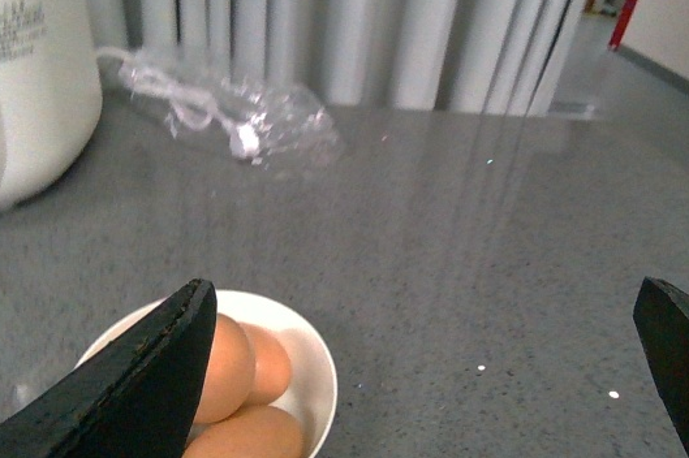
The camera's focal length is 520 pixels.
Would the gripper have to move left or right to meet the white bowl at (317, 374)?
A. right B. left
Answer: B
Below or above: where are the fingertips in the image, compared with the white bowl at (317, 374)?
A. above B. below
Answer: A
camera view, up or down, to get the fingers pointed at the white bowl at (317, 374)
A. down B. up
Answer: A
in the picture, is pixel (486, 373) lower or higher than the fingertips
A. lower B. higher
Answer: A
